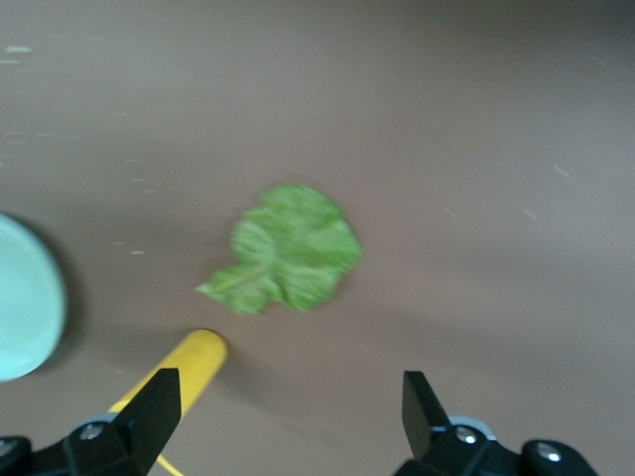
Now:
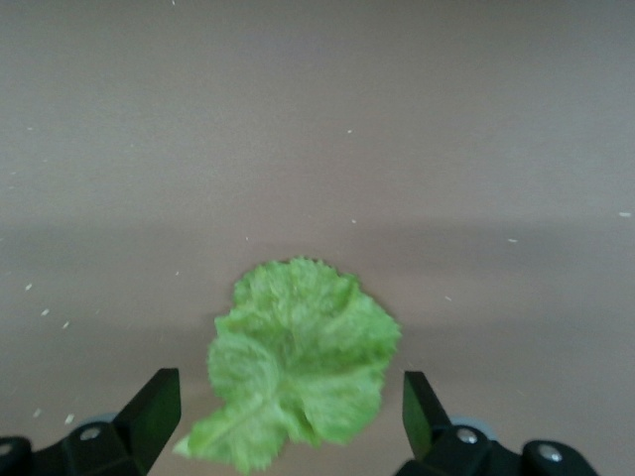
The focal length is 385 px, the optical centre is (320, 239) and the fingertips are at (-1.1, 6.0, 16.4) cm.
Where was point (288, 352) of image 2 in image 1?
[284, 244]
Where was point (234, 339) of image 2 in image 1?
[252, 226]
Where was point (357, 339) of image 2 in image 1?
[329, 247]
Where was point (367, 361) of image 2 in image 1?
[332, 263]
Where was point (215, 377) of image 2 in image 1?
[235, 244]
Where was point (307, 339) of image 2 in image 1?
[297, 239]
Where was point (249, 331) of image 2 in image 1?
[262, 224]
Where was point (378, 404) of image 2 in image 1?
[333, 289]
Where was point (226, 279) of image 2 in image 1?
[255, 187]
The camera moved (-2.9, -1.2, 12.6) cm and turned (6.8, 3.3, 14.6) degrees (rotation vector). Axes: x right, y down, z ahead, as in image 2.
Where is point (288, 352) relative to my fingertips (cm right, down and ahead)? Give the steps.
Match in image 1: (284, 244)
Lens distortion: small
Corrected for the turn = (284, 244) rotated by (-6.8, -3.3, -14.6) degrees = (270, 302)
Parallax in y = 302 − 352 = -50 px
Pixels from centre = 302 − 239 = 63 px
Depth = (focal length × move down − pixels from centre × move ahead) ÷ parallax = (385 × (-1.2) − 63 × 12.6) ÷ (-50) = (-462 − 793.8) ÷ (-50) = -1255.8 ÷ (-50) = 25.1 cm
Right of the camera = (x − centre x) × depth ÷ focal length = (288 − 320) × 25.1 ÷ 385 = -2.1 cm
Down from the camera = (y − centre y) × depth ÷ focal length = (352 − 239) × 25.1 ÷ 385 = 7.4 cm
Offset = (right, down, depth) − fingertips = (-2.1, 7.4, 25.1) − (-1.1, 6.0, 16.4) = (-1.0, 1.4, 8.7) cm
Between the fingers? no
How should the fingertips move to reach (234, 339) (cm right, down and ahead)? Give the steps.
Match in image 1: (252, 226)
Lens distortion: small
Corrected for the turn = (252, 226) rotated by (-6.8, -3.3, -14.6) degrees = (233, 292)
Parallax in y = 292 − 339 = -47 px
Pixels from centre = 292 − 239 = 53 px
Depth = (focal length × move down − pixels from centre × move ahead) ÷ parallax = (385 × (-1.2) − 53 × 12.6) ÷ (-47) = (-462 − 667.8) ÷ (-47) = -1129.8 ÷ (-47) = 24.0 cm
Right of the camera = (x − centre x) × depth ÷ focal length = (234 − 320) × 24.0 ÷ 385 = -5.4 cm
Down from the camera = (y − centre y) × depth ÷ focal length = (339 − 239) × 24.0 ÷ 385 = 6.2 cm
Offset = (right, down, depth) − fingertips = (-5.4, 6.2, 24.0) − (-1.1, 6.0, 16.4) = (-4.3, 0.2, 7.6) cm
Between the fingers? no
